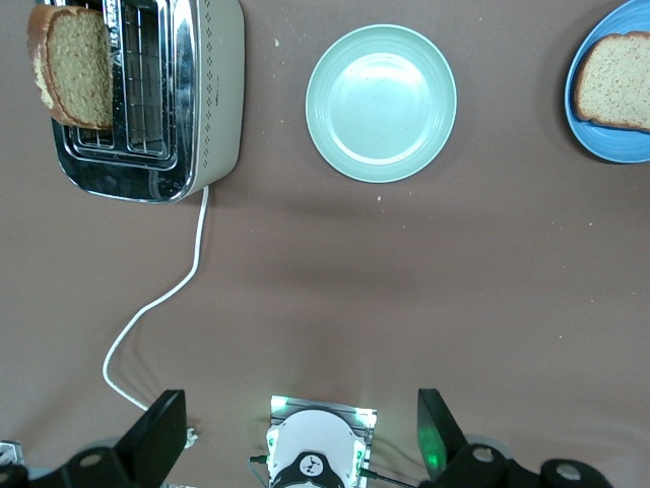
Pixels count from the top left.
Measuring the toaster's sideways offset from the gripper along the camera's right-to-left axis, is it negative or positive?
positive
Which direction, right or left, would a camera pan that heads toward the toaster?
left
